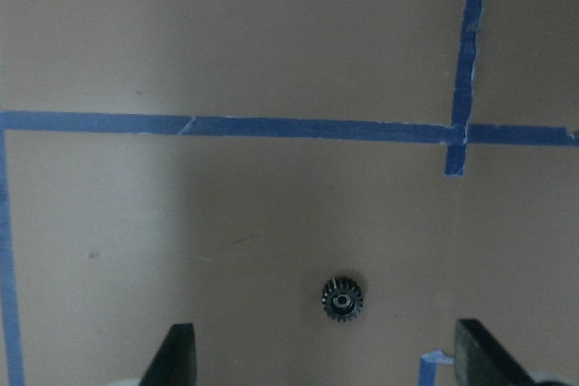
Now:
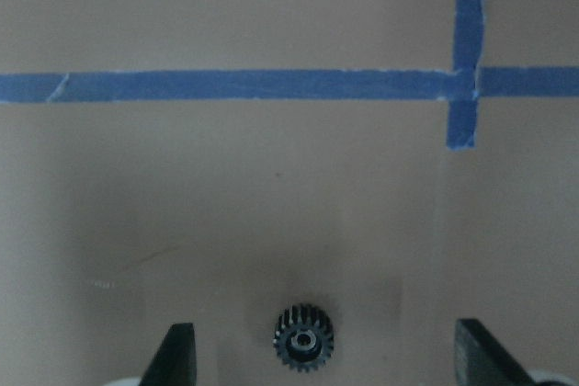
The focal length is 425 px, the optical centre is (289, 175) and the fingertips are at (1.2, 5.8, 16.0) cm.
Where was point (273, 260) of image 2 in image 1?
[323, 245]
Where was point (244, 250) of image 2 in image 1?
[304, 237]
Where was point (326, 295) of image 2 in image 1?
[358, 270]
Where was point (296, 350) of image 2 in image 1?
[337, 307]
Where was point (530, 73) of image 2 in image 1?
[501, 129]
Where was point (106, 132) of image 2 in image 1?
[216, 156]
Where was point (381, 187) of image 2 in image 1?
[400, 200]
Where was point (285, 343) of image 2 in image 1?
[330, 301]
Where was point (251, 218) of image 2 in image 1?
[310, 216]
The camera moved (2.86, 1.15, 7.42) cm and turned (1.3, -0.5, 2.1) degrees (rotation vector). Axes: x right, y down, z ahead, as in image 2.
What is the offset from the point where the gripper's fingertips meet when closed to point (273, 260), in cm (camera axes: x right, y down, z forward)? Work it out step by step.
In image 1: (323, 245)
Lens distortion: small
Without the rotation = (323, 245) rotated by (-1.3, 0.5, -2.1) degrees = (330, 254)
Shift in x = 330 - 273 = 57 px
Pixels from centre = 330 - 289 = 41 px
Depth = (focal length × move right - pixels from centre × move ahead) / shift = (425 × 2.86 - 41 × 7.42) / 57 = (1215.5 - 304.22) / 57 = 911.28 / 57 = 16.0 cm
Right of the camera = (x - centre x) × depth / focal length = (273 - 289) × 16.0 / 425 = -0.6 cm
Down from the camera = (y - centre y) × depth / focal length = (260 - 175) × 16.0 / 425 = 3.2 cm
From the fingertips = (right, down, depth) - fingertips = (-0.6, 3.2, 16.0) - (1.2, 5.8, 16.0) = (-1.8, -2.6, 0.0) cm
Between the fingers? no
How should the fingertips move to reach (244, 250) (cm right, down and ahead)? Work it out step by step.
In image 1: (304, 237)
Lens distortion: small
Without the rotation = (304, 237) rotated by (-1.3, 0.5, -2.1) degrees = (310, 246)
Shift in x = 310 - 244 = 66 px
Pixels from centre = 310 - 289 = 21 px
Depth = (focal length × move right - pixels from centre × move ahead) / shift = (425 × 2.86 - 21 × 7.42) / 66 = (1215.5 - 155.82) / 66 = 1059.68 / 66 = 16.1 cm
Right of the camera = (x - centre x) × depth / focal length = (244 - 289) × 16.1 / 425 = -1.7 cm
Down from the camera = (y - centre y) × depth / focal length = (250 - 175) × 16.1 / 425 = 2.8 cm
From the fingertips = (right, down, depth) - fingertips = (-1.7, 2.8, 16.1) - (1.2, 5.8, 16.0) = (-2.9, -3.0, 0.1) cm
Between the fingers? no
